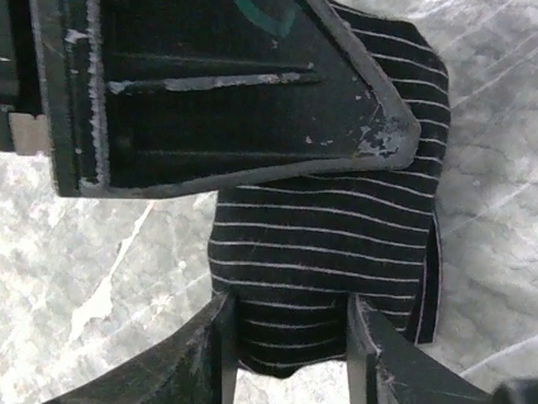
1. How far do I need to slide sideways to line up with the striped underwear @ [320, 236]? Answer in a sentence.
The TCP must translate sideways to align with the striped underwear @ [320, 236], by 0.007m to the right.
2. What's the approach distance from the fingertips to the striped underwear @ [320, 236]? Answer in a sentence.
The fingertips would draw even with the striped underwear @ [320, 236] after a forward move of 0.012m.
